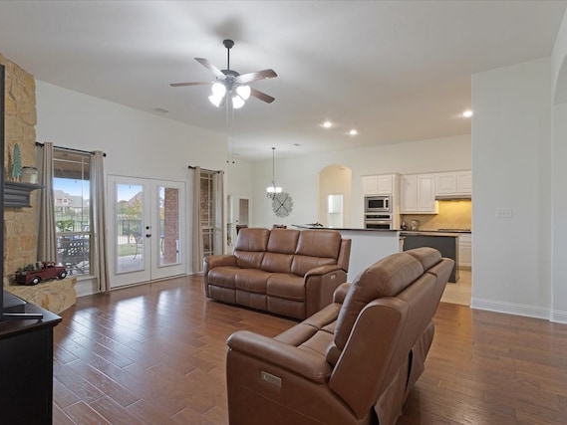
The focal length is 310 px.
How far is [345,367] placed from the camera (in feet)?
4.46

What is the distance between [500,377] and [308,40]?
3.55m

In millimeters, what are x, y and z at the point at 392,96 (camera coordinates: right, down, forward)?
(1709, -1840, 4958)

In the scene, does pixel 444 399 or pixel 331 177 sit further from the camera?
pixel 331 177

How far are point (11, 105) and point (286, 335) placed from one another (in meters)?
4.45

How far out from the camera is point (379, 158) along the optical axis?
8358mm

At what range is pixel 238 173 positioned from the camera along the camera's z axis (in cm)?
1025

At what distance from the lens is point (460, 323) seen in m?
3.62

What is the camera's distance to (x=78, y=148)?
4.79 metres

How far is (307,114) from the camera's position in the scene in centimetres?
588

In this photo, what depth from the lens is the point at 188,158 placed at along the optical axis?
6508 mm

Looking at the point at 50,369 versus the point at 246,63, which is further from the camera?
the point at 246,63

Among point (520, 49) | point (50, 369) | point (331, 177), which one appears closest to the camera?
point (50, 369)

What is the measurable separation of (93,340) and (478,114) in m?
5.29

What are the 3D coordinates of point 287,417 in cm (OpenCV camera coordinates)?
(2, 99, 151)

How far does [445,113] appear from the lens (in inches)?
229

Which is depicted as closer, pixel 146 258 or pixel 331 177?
pixel 146 258

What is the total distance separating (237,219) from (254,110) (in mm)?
5165

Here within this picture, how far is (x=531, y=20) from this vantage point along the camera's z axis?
3069mm

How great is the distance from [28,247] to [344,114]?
5357 millimetres

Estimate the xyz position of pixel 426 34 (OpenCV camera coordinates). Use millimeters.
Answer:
(1487, -1853, 3267)

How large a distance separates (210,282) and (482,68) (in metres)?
4.62

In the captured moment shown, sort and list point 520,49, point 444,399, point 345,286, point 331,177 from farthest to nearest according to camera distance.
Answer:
point 331,177 > point 520,49 > point 345,286 > point 444,399
